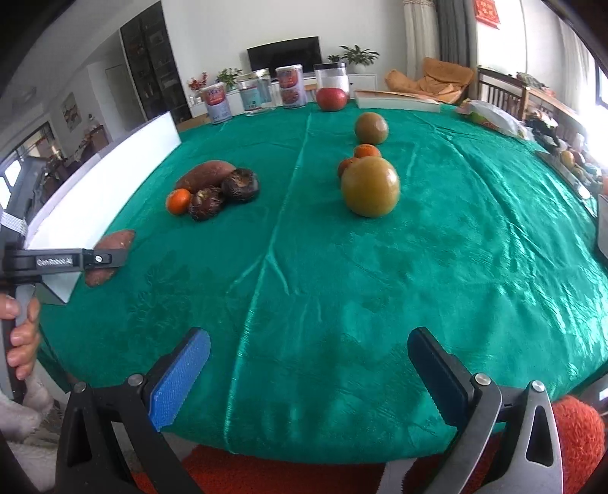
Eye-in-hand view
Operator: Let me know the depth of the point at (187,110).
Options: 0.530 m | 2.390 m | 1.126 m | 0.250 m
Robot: 2.390 m
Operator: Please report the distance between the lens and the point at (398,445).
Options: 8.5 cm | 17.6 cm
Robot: 8.5 cm
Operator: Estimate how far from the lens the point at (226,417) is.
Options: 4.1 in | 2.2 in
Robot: 4.1 in
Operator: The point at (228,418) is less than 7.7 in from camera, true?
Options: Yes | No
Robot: Yes
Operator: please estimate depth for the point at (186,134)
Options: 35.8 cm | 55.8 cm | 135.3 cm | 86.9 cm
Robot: 55.8 cm
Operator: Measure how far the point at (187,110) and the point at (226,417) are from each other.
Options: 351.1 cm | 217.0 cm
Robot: 351.1 cm
